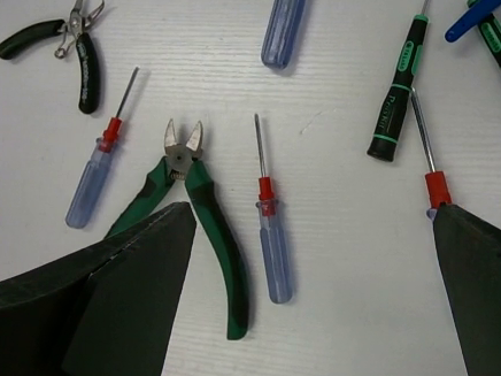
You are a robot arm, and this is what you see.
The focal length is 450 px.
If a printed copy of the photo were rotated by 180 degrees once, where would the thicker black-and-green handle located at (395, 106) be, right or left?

left

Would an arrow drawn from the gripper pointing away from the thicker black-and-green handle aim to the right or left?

left

